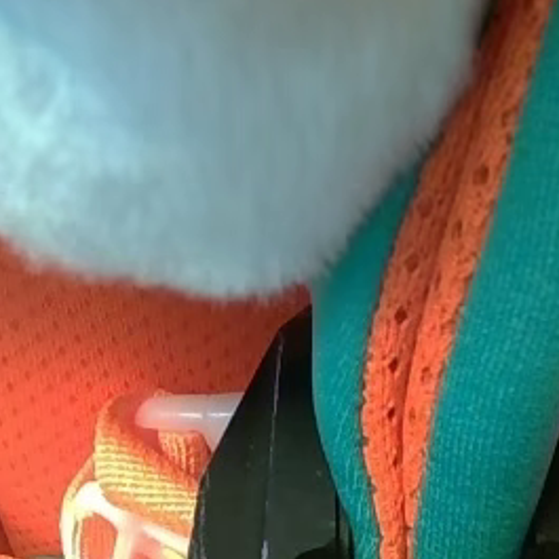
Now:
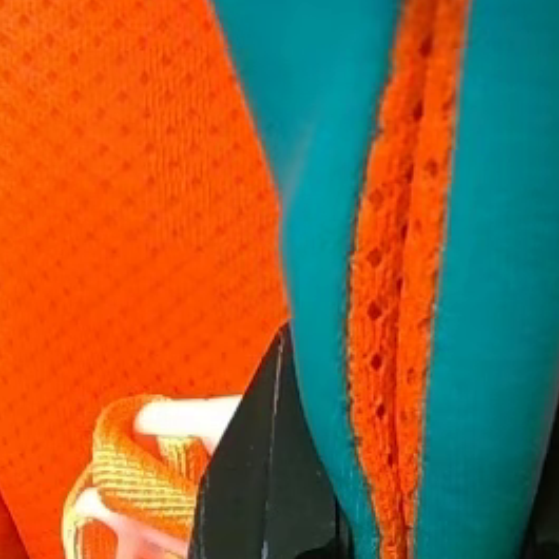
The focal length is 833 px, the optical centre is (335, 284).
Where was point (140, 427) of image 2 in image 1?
[141, 420]
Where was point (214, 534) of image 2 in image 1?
on the gripper
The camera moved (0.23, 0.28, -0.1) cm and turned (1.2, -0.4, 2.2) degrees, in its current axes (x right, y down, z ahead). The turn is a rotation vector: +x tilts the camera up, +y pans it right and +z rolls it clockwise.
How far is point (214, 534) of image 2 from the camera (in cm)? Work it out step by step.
In image 1: it moves with the camera, so can't triangulate
Depth ≈ 7.7 cm
